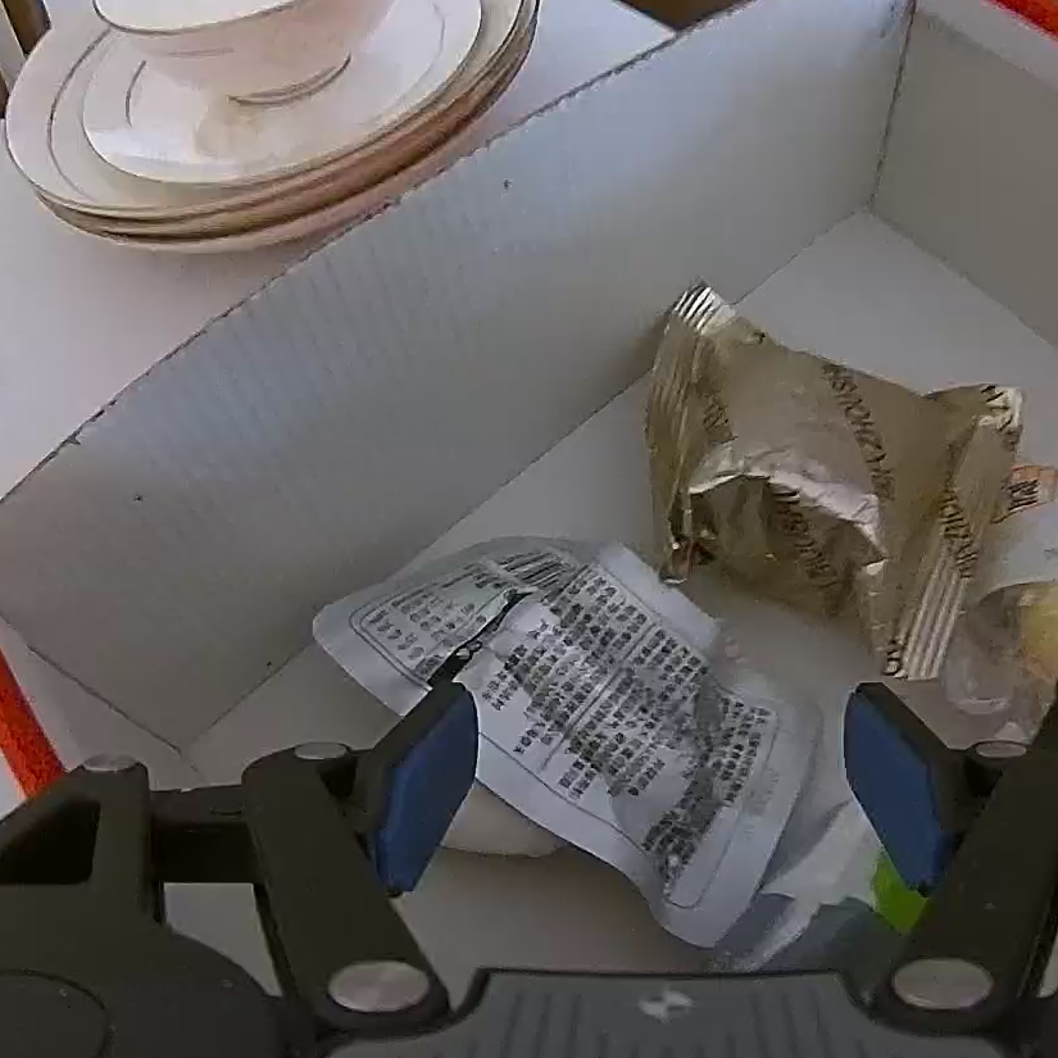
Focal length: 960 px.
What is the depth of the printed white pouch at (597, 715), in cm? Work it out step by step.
Physical span ~ 6.0 cm
Opposite edges: (518, 812), (690, 603)
Span in pixels = sqrt((690 - 518)**2 + (812 - 603)**2) = 271 px
Depth = focal length * physical span / span in pixels = 960 * 6.0 / 271 = 21.3 cm
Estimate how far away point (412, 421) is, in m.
0.21
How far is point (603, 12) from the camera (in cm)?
38.1
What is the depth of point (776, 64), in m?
0.23
